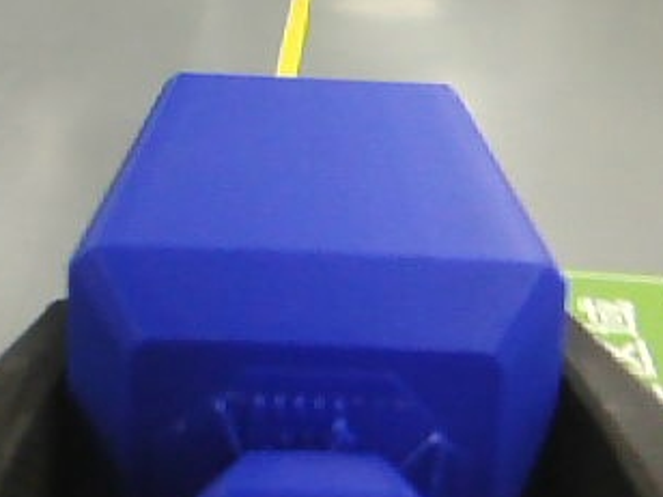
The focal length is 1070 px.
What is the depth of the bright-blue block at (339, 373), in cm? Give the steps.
Real size ≈ 4.5 cm
Opposite edges: (66, 367), (561, 379)
Size in the image = √((561 − 66)² + (379 − 367)²) = 495 px
Distance = focal length × real size / size in the image = 1070 × 4.5 / 495 = 9.7 cm
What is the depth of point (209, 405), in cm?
9.1
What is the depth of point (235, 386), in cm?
9.1
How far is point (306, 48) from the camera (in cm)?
285.1
